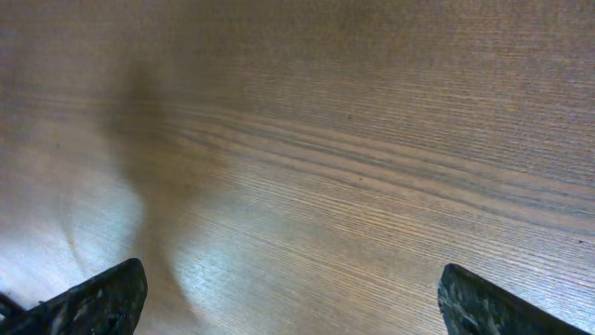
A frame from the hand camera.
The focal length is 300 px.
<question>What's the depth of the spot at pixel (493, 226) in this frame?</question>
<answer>18.8 centimeters.</answer>
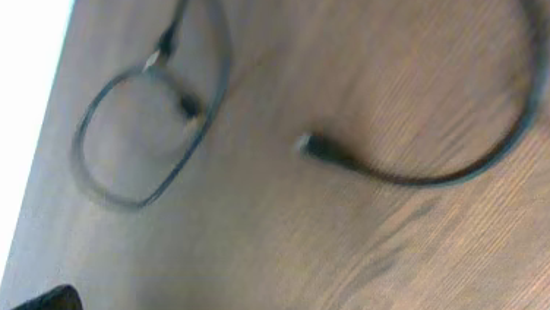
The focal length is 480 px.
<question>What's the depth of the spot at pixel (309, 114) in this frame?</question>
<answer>33.6 centimeters.</answer>
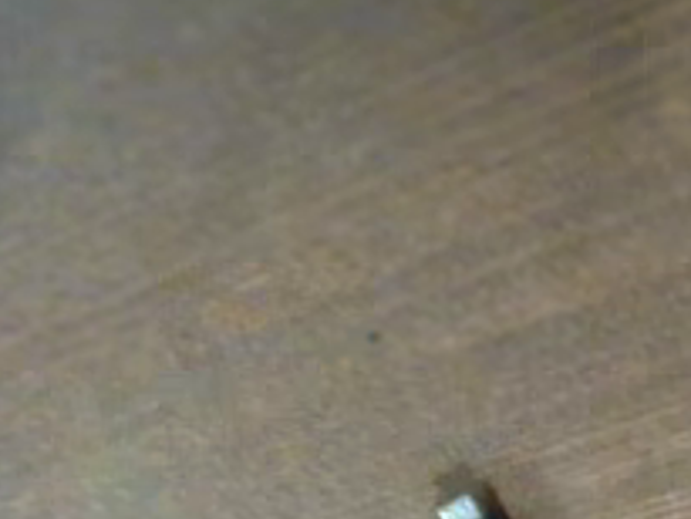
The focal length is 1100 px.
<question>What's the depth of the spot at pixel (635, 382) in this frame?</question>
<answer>24.2 centimeters.</answer>
